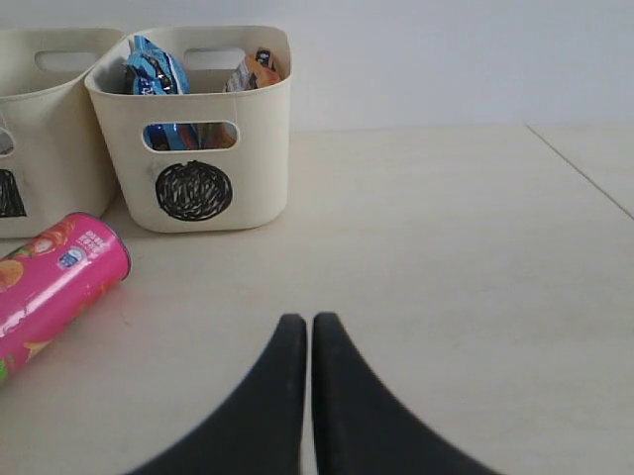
In this image, the depth of the pink tube at [57, 274] is roughly 341 millimetres.
Measured across, the circle bin at [243, 193] comes to 157 millimetres.
